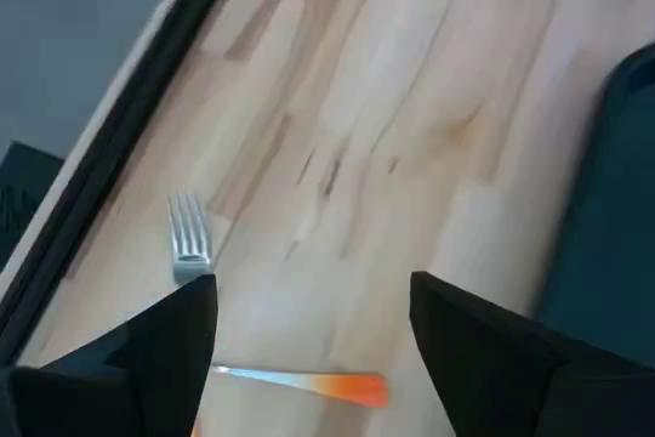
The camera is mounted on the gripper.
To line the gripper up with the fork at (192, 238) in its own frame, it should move 68 mm left and 48 mm down.
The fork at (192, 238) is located 177 mm from the end effector's fingertips.
